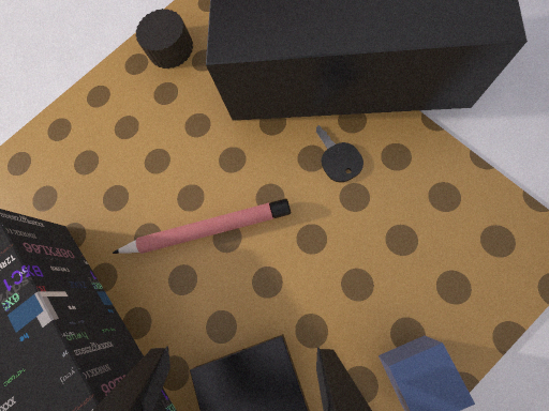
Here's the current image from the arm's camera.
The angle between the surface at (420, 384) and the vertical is 90°.
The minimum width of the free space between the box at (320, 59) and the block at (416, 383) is 150 mm.
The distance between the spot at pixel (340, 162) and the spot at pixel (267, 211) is 62 mm.
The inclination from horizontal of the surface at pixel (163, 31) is 0°.
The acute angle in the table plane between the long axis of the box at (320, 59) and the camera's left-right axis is 0°.
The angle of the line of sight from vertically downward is 16°.
